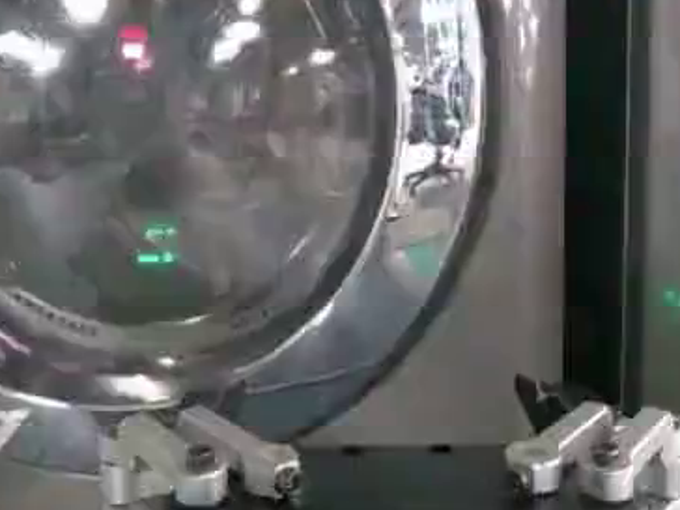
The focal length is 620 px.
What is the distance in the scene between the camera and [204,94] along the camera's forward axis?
20.31 inches

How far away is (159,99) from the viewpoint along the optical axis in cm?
51.5

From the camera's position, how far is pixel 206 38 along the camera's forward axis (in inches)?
20.00

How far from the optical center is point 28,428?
48.3 cm

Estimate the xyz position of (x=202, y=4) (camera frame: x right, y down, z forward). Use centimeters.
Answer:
(-11.2, -20.4, 50.3)

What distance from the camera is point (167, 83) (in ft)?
1.684

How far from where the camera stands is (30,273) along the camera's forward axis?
0.539m

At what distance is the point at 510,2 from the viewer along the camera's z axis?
1.587ft

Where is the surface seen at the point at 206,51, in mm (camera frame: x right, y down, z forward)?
(-110, -168, 510)

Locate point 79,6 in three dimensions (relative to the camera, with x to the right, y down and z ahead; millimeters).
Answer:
(-211, -201, 501)

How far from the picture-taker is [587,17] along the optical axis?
49.3cm

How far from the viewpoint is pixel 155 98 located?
515 mm
